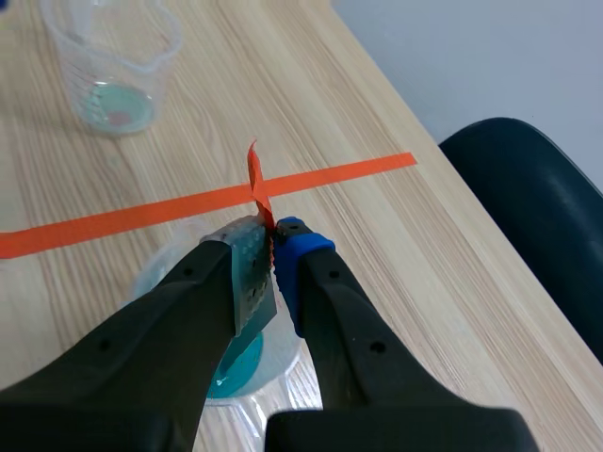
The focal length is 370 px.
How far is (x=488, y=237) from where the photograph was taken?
1.482 ft

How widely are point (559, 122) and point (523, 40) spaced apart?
0.289 meters

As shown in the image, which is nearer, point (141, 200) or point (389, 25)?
point (141, 200)

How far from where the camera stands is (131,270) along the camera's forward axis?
0.877 feet

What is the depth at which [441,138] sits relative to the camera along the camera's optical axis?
3.594ft

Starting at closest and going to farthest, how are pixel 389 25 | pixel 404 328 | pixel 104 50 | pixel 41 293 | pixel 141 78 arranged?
pixel 41 293 → pixel 141 78 → pixel 404 328 → pixel 104 50 → pixel 389 25

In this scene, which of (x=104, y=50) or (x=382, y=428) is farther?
(x=104, y=50)

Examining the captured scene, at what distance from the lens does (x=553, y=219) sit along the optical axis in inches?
18.46

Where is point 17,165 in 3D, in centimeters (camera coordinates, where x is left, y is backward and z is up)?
(21.9, -27.5, 4.4)

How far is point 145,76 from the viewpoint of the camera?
260mm

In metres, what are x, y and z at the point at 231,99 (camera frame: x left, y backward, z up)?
(0.082, -0.400, 0.135)

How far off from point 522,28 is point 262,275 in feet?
3.217

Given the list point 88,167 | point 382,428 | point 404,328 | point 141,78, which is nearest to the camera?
point 382,428

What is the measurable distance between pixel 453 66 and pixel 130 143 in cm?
85.7

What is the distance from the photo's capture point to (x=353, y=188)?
403mm

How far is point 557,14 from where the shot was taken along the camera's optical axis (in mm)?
797

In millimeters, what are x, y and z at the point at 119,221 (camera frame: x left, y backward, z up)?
(145, -282, 2)

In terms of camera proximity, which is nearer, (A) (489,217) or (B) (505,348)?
(B) (505,348)

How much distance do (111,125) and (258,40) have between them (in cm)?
25.2

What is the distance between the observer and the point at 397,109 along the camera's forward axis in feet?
1.702

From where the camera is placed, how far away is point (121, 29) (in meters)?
0.387

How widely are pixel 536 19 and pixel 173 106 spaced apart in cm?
85.3

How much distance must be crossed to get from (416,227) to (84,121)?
341mm
